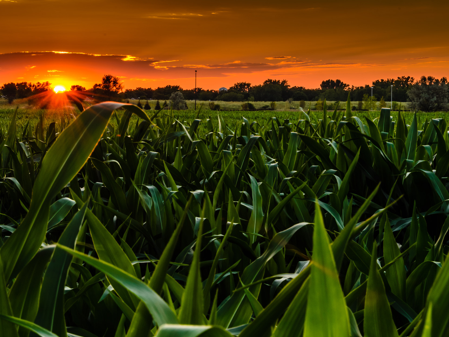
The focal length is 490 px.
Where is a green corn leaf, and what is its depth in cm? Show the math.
Location: (57, 180)
Edge pixels: (6, 278), (107, 102)
Size in pixels = √((107 - 6)² + (278 - 102)²) = 203 px
Actual size ≈ 43.0 cm
Distance from the camera = focal length · actual size / size in pixels = 490 · 43.0 / 203 = 103.8 cm
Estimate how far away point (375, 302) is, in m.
1.067
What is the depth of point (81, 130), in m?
1.024
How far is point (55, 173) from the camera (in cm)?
102.8
